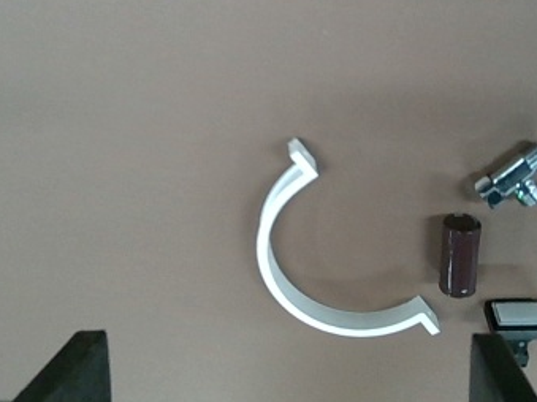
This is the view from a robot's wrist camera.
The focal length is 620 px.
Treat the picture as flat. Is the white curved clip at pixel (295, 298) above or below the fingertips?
Above.

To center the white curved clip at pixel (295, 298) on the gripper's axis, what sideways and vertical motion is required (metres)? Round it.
Left: 0.02 metres, then down: 0.10 metres.

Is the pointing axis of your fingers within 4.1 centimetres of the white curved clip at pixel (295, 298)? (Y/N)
N.

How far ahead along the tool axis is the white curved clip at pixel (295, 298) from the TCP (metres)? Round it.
0.33 metres.

